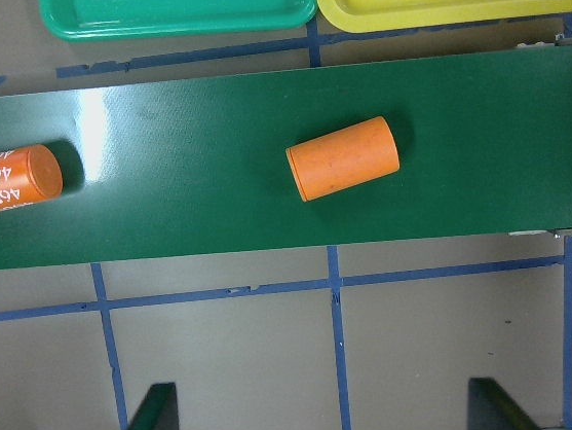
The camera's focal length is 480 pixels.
**What distance is point column 370, row 420 from the camera at (centimeters)? Answer in JSON.**
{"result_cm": 52.1}

**depth from camera for point column 5, row 292
[centimeters] Answer in JSON.**
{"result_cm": 50.4}

**I need the actual distance from point column 378, row 335 to point column 212, row 270, not the on-screen one. [centimeters] Answer in JSON.**
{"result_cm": 18.8}

**what is distance of point column 176, row 320 to the camera
[centimeters] Answer in JSON.**
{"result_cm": 50.5}

